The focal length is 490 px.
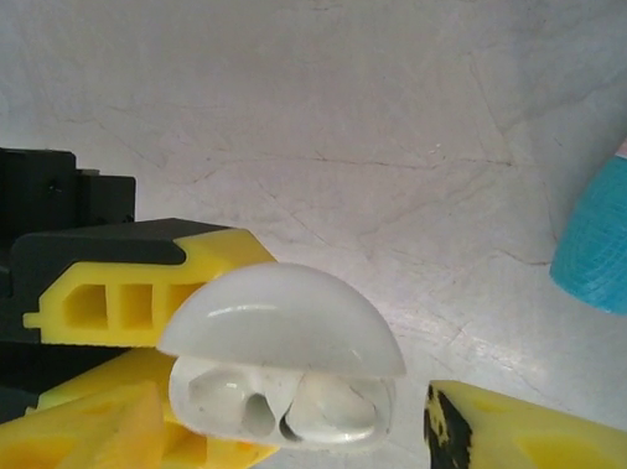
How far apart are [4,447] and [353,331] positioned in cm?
5.6

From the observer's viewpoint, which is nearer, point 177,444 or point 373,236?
point 177,444

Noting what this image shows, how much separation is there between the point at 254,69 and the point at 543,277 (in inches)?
7.58

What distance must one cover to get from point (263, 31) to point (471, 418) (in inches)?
9.69

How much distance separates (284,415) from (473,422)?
4.1 cm

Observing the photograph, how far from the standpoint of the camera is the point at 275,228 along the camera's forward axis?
29.9 centimetres

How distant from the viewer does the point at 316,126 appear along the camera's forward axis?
10.78 inches

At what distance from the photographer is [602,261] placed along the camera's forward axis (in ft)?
0.680

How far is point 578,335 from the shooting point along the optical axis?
25.8 cm

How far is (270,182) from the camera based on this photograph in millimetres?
292

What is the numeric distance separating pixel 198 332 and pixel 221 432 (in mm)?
27

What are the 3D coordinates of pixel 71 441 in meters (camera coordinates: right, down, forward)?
(-0.035, 0.030, 0.068)

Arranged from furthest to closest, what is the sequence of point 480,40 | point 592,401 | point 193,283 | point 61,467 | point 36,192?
point 592,401 > point 480,40 > point 36,192 > point 193,283 > point 61,467

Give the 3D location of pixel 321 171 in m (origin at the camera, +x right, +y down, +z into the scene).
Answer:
(0.004, -0.036, 0.280)

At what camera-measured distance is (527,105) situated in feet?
0.779

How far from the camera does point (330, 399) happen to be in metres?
0.097

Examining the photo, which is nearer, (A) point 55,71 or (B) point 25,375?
(B) point 25,375

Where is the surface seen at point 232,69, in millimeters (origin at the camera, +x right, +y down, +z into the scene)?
(-48, -97, 281)

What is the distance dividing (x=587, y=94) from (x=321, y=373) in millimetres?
203

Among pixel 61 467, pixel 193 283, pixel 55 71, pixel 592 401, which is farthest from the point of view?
pixel 55 71

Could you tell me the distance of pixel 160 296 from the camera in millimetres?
107

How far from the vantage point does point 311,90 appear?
0.269 m
